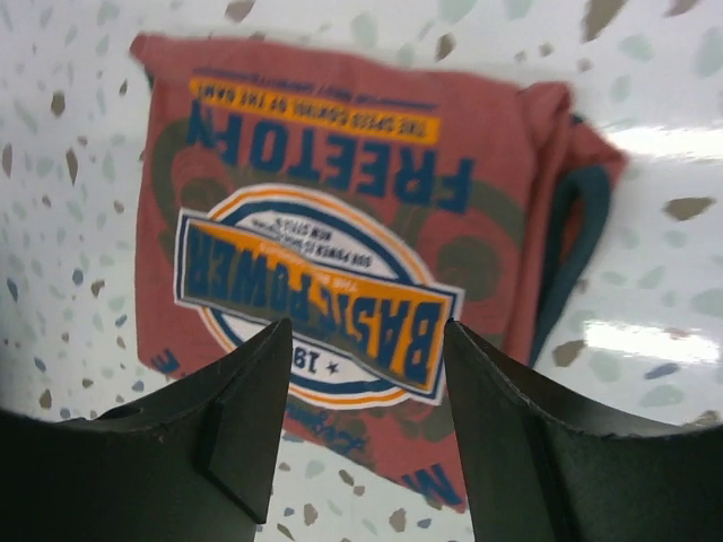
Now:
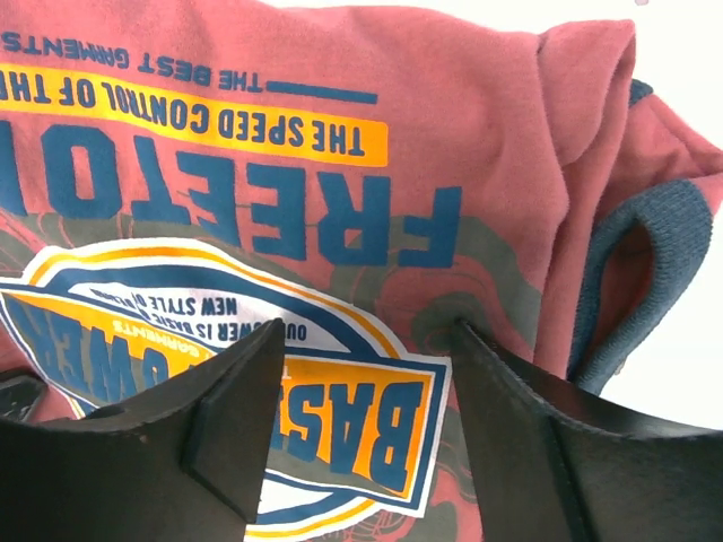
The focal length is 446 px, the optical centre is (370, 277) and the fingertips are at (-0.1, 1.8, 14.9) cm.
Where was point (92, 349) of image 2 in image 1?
[239, 264]
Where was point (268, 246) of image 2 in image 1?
[365, 188]
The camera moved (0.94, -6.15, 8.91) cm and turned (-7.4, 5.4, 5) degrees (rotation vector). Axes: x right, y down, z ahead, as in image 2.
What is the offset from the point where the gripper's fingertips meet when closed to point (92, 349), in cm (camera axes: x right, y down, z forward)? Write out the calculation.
Match in image 1: (239, 264)
Lens distortion: small
With the camera's turn undone = (239, 264) rotated by (7.4, -5.4, -5) degrees = (187, 218)
Parallax in y = 218 - 349 = -131 px
Pixels from centre = 218 - 277 = -59 px
Depth = (focal length * move down - pixels from centre * move ahead) / parallax = (446 * (-6.15) - (-59) * 8.91) / (-131) = (-2742.9 - (-525.69)) / (-131) = -2217.21 / (-131) = 16.9 cm
Right of the camera ≈ -10.7 cm
Down from the camera ≈ 2.7 cm
From the fingertips = (right, down, depth) - fingertips = (-10.7, 2.7, 16.9) - (-0.1, 1.8, 14.9) = (-10.6, 0.9, 2.0) cm
Between the fingers? no
